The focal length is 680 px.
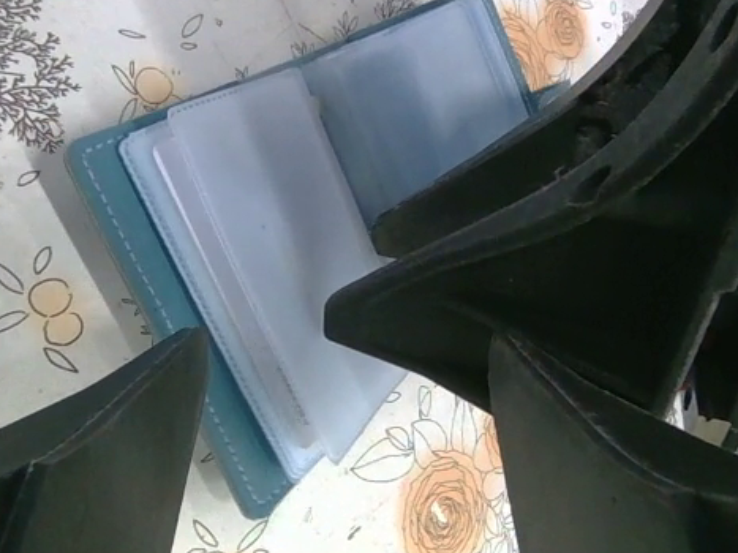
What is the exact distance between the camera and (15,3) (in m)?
0.16

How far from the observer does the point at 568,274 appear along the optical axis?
0.14m

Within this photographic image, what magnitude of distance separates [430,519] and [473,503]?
0.068 feet

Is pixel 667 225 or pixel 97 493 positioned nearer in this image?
pixel 97 493

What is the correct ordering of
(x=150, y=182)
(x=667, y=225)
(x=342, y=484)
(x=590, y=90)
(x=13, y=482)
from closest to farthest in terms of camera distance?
1. (x=13, y=482)
2. (x=667, y=225)
3. (x=150, y=182)
4. (x=590, y=90)
5. (x=342, y=484)

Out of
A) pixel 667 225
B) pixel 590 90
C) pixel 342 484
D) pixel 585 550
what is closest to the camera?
pixel 585 550

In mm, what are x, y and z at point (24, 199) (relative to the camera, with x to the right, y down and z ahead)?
(-80, -18, 155)

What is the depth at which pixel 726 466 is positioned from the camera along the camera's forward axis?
0.08 m

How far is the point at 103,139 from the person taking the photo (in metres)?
0.15

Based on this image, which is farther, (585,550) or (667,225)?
(667,225)

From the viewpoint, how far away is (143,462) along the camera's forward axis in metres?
0.10

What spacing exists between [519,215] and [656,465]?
0.07 metres

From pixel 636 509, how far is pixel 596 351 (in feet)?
0.23

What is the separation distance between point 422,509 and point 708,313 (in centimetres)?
13.2

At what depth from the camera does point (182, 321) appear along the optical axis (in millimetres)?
157

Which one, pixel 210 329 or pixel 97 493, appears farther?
pixel 210 329

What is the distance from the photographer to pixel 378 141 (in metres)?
0.21

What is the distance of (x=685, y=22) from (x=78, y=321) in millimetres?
159

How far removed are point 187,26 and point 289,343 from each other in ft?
0.30

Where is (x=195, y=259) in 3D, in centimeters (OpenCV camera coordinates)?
(-4.0, -0.4, 15.5)

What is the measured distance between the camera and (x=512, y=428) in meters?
0.13

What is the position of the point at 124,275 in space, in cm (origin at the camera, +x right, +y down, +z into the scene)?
(-5.7, 0.0, 15.6)

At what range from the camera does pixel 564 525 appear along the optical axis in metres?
0.10
